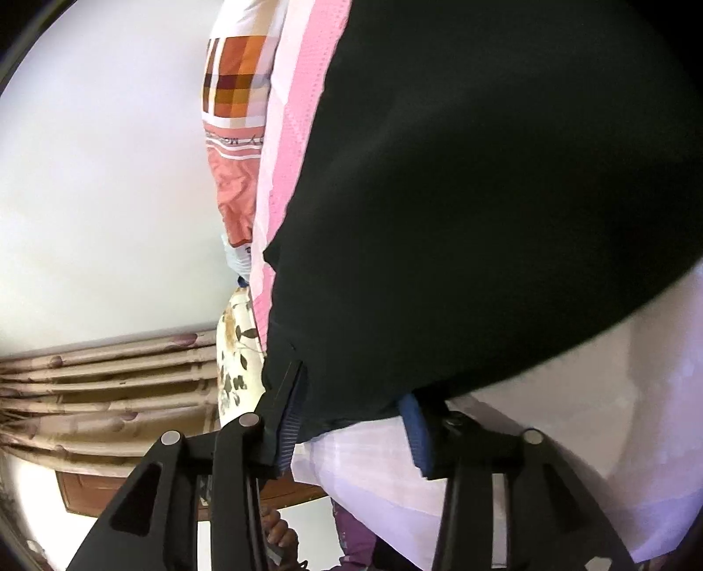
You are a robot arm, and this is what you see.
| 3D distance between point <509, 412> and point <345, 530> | 35.6 centimeters. |
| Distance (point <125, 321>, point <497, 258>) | 145.1 centimeters. |
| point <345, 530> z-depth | 27.7 centimeters. |
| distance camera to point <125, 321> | 97.5 centimeters. |
